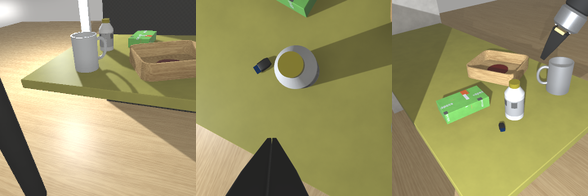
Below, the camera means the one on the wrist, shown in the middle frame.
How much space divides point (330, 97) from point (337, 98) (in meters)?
0.012

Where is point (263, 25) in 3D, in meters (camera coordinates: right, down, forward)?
(-0.053, -0.125, 0.353)

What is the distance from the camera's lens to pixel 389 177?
0.335m

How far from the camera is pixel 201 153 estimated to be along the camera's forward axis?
107.9cm

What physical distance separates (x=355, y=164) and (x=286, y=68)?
0.212 meters

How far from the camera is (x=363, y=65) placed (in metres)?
0.331

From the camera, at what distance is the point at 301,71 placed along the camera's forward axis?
0.773ft

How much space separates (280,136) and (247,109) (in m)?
0.077

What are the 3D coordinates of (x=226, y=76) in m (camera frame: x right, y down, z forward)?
(-0.124, -0.039, 0.370)

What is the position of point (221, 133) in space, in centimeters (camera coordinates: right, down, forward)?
(-13.5, 6.6, 37.8)

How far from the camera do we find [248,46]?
14.16 inches

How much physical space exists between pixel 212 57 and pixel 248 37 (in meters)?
0.077

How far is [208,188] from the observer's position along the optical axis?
1.085 m

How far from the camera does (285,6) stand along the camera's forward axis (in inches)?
13.59

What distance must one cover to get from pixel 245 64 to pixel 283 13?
10.8 centimetres

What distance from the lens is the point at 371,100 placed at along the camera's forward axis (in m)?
0.332

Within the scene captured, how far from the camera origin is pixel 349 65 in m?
0.334
